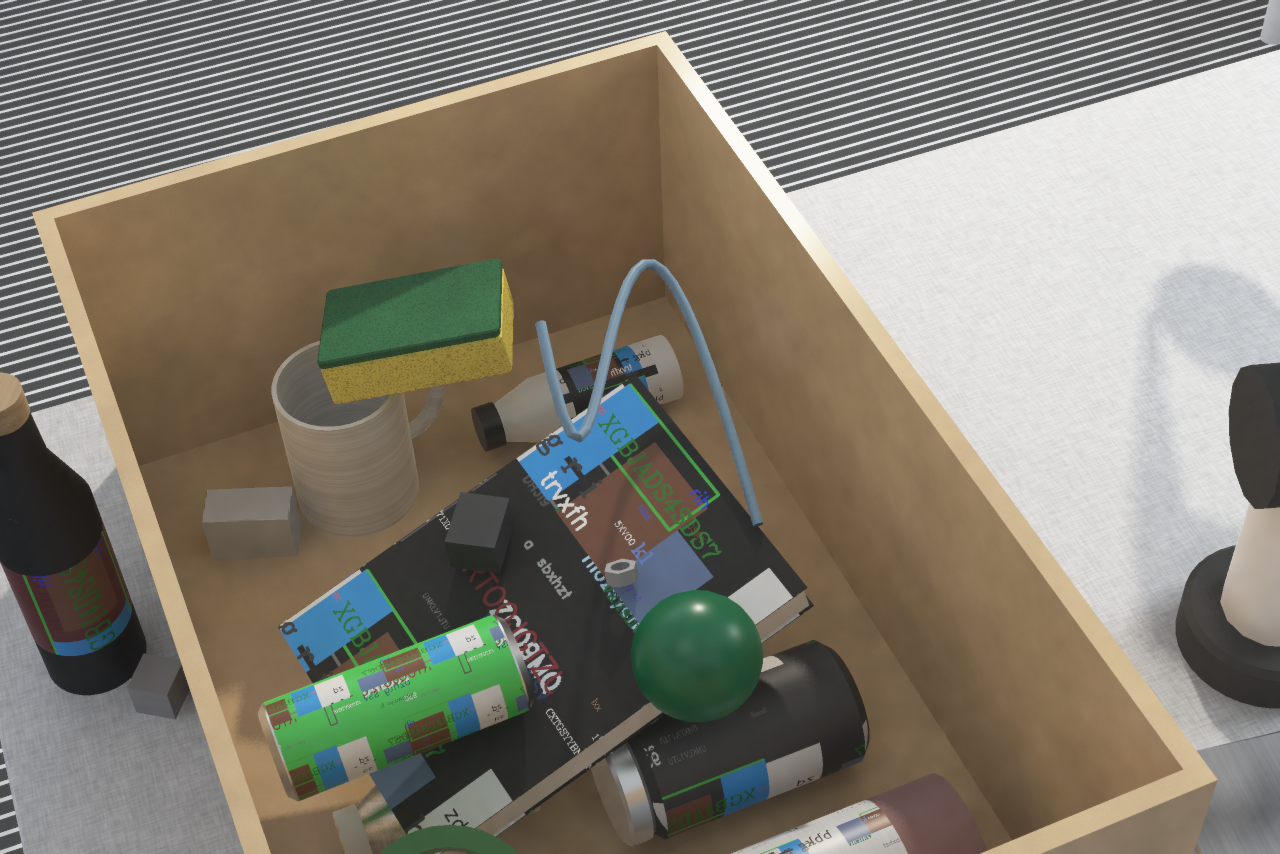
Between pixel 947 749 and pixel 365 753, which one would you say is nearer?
pixel 365 753

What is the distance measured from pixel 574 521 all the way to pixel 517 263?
0.28 meters

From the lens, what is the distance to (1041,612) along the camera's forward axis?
955mm

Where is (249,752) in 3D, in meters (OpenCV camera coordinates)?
(-0.226, 0.189, 1.145)

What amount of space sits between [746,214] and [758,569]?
9.30 inches

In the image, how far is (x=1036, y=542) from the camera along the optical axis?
3.130ft

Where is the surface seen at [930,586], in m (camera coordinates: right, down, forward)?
(0.159, 0.087, 1.084)

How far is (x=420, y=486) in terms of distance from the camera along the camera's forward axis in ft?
4.20

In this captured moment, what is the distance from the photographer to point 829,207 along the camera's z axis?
145.3 cm

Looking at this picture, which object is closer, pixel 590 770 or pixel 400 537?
pixel 590 770

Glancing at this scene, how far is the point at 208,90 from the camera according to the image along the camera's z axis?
255.0 cm

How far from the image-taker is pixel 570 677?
1.05 metres

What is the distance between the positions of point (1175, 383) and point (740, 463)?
15.66 inches

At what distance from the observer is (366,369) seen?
3.818 ft

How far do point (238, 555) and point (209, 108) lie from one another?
4.611ft

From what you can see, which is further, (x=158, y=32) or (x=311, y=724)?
(x=158, y=32)

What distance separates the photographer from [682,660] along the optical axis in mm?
970
